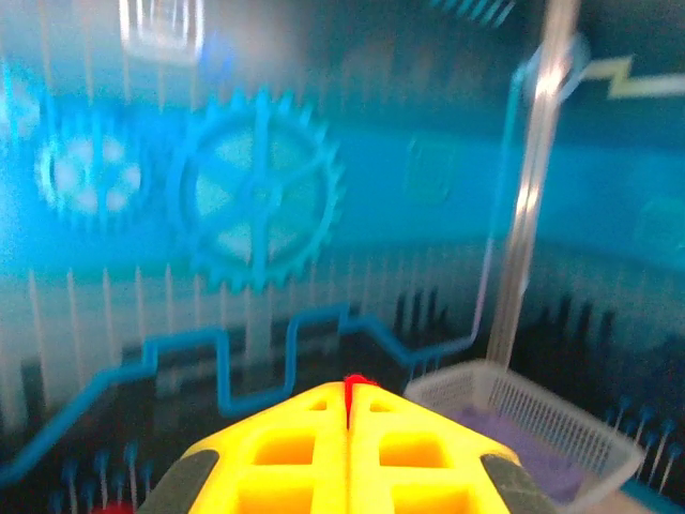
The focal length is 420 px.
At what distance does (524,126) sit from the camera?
86.4 cm

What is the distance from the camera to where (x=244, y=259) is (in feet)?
2.01

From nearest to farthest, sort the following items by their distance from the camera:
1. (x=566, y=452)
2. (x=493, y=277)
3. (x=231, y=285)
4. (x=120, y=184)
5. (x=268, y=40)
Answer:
(x=120, y=184) < (x=268, y=40) < (x=231, y=285) < (x=566, y=452) < (x=493, y=277)

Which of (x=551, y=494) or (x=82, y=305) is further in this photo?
(x=551, y=494)

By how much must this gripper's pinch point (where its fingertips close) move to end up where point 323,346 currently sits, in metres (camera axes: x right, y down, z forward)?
(-0.034, 0.124, 0.640)

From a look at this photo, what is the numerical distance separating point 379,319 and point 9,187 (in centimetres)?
58.4

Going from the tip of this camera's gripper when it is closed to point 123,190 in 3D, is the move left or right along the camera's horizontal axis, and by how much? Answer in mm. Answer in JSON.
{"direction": "left", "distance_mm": 268}

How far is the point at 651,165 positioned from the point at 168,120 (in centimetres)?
77.9

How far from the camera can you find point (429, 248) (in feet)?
2.67

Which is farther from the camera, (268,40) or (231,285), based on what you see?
(231,285)

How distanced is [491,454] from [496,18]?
34.12 inches

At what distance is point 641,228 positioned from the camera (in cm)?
73.7

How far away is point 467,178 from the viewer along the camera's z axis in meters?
0.82

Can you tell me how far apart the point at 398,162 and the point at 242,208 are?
288mm

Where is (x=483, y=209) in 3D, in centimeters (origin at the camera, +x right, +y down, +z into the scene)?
(29.3, -9.8, 86.7)

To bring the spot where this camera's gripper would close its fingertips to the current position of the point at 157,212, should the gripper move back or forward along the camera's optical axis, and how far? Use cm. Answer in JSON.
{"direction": "forward", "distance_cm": 43.9}

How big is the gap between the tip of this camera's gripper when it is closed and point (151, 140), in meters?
0.51

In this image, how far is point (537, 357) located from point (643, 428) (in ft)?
0.74

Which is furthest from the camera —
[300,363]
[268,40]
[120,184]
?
[300,363]

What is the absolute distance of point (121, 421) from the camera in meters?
0.57

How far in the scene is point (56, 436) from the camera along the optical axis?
53.0 centimetres

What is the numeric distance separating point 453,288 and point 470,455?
84.7cm

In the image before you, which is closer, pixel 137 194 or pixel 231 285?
pixel 137 194

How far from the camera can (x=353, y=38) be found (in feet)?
2.02

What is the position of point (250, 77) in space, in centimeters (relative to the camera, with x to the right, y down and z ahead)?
(-12.2, -23.8, 55.2)

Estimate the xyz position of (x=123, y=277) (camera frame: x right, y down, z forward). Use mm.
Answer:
(-280, 27, 529)

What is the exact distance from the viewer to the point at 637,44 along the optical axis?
714 millimetres
